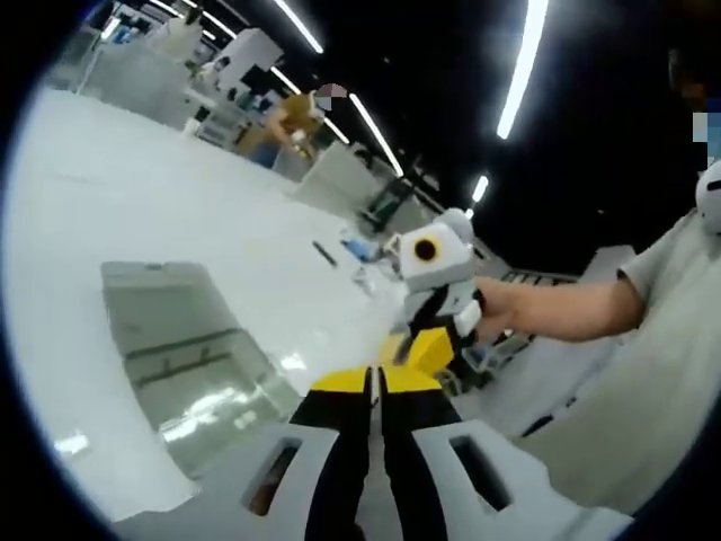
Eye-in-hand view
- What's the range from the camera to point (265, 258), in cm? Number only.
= 50.9
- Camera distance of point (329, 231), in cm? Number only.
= 112.0
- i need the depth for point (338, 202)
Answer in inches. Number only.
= 59.5
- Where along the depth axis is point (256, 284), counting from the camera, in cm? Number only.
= 41.1
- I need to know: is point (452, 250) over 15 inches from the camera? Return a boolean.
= false
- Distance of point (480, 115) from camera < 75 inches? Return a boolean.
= false
